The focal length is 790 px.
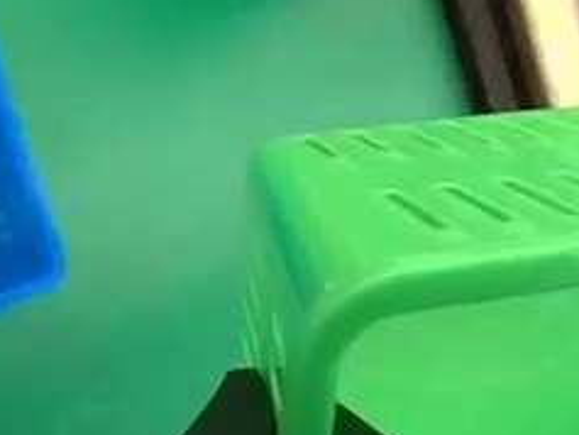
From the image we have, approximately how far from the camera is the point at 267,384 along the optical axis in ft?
0.318

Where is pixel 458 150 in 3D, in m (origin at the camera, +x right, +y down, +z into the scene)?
(0.021, -0.008, 0.105)

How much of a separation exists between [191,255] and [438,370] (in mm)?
223

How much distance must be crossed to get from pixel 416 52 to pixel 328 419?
45.9 cm

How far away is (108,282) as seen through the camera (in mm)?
339

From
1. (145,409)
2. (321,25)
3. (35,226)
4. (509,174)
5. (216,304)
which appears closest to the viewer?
(509,174)

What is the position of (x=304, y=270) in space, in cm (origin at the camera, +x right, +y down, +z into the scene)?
(0.1, 0.5, 7.5)

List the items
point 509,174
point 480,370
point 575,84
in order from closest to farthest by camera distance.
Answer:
point 509,174
point 480,370
point 575,84

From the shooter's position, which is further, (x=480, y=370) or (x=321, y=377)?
(x=480, y=370)

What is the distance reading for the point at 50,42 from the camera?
339 millimetres

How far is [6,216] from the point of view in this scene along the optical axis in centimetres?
27.1

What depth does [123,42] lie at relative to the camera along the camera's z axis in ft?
1.193

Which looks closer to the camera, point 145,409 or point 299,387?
point 299,387

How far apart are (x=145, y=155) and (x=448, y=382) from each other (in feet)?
0.753

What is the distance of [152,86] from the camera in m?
0.371

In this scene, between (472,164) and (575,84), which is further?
(575,84)

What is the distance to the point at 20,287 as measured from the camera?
24.4cm

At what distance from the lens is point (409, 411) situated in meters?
0.163

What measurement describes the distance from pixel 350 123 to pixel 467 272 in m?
0.394

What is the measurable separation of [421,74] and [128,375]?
0.909 feet

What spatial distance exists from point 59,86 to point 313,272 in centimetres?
29.1

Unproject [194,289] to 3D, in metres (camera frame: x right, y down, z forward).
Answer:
(-0.046, 0.034, 0.369)

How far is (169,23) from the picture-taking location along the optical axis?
1.260 feet
